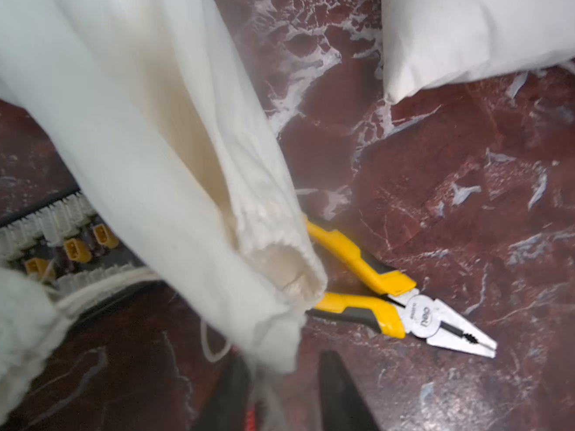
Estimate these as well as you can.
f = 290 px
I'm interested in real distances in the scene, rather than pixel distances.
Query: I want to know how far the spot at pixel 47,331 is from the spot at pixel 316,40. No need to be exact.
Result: Around 9 in.
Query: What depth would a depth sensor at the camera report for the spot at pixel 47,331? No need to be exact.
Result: Around 3 in.
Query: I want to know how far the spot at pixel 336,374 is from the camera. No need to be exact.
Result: Around 3 in.
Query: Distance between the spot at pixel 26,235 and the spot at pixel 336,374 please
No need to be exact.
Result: Around 7 in.
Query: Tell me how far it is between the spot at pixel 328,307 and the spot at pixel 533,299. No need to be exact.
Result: Around 6 in.
